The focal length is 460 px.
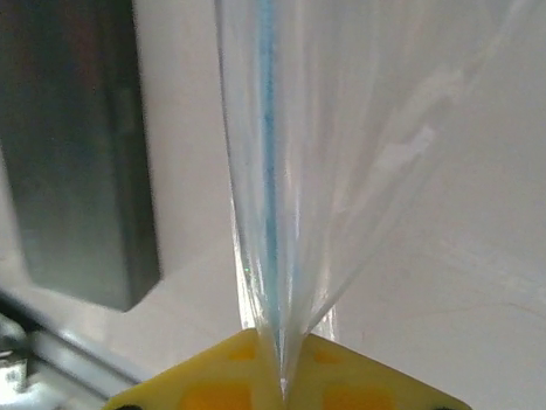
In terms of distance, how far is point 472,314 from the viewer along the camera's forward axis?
0.18m

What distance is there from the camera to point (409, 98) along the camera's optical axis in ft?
0.53

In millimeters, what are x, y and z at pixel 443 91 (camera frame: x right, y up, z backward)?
(59, 39, -156)

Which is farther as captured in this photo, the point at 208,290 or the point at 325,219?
the point at 208,290

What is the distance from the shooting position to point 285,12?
6.48 inches

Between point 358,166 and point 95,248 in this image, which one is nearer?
point 358,166

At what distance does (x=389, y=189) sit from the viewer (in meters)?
0.18

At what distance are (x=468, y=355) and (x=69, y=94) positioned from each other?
0.20m

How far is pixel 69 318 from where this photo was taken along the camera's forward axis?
287 millimetres

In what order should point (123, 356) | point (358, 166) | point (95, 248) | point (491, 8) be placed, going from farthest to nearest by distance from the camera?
point (123, 356)
point (95, 248)
point (358, 166)
point (491, 8)

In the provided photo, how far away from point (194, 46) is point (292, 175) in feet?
0.22

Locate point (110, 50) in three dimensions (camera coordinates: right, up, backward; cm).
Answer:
(-6.5, 6.2, -18.3)

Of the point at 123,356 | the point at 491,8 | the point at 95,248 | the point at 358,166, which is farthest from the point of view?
the point at 123,356

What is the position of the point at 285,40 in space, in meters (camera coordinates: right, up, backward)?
(0.005, 0.061, -0.168)

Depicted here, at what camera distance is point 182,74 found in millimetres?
192

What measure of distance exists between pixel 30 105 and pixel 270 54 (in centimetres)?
10.9

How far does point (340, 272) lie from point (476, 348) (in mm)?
64

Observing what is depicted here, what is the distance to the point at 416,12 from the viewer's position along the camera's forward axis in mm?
149

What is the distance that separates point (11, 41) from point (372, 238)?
0.557ft

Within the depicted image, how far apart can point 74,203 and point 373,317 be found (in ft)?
0.48

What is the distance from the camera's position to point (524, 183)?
158mm

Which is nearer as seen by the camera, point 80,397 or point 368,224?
point 368,224

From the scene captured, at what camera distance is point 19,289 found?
0.970 ft
